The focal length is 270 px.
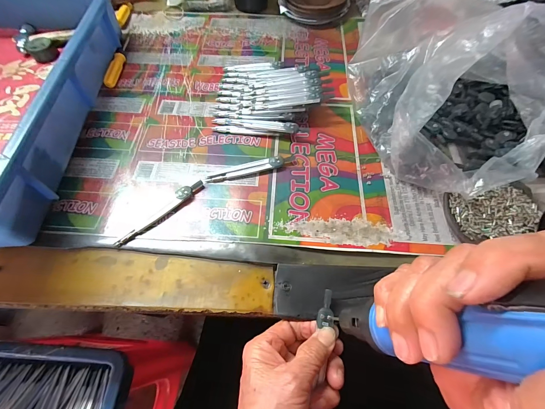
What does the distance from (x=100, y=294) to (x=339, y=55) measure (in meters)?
0.47

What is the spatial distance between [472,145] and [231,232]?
0.33 m

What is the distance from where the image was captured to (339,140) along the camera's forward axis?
0.36 m

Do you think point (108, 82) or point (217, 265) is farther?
point (108, 82)

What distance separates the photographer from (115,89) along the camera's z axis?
399 millimetres

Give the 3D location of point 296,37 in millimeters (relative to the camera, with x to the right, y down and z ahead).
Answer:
(42, -296, 472)

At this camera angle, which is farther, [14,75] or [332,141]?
[14,75]

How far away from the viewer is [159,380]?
1.990 feet

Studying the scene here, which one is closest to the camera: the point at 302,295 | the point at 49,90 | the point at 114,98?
the point at 302,295

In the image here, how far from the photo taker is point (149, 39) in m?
0.47

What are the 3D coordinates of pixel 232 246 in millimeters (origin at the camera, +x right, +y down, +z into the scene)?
(-41, 44, 277)

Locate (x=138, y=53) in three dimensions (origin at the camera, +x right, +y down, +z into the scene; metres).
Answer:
(-0.225, -0.253, 0.447)

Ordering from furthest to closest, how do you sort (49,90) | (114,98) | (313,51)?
1. (313,51)
2. (114,98)
3. (49,90)

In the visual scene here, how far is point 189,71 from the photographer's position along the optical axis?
42.6cm

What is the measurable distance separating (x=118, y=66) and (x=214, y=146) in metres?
0.22

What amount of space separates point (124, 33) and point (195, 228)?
41.0cm

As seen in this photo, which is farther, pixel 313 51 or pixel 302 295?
pixel 313 51

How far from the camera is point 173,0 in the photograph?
0.51 meters

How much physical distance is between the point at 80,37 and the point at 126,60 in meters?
0.10

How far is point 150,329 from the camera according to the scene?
2.736 feet

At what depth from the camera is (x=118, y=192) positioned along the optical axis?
316mm

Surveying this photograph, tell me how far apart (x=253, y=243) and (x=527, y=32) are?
0.38 m

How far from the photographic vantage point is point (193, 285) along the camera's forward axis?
263mm
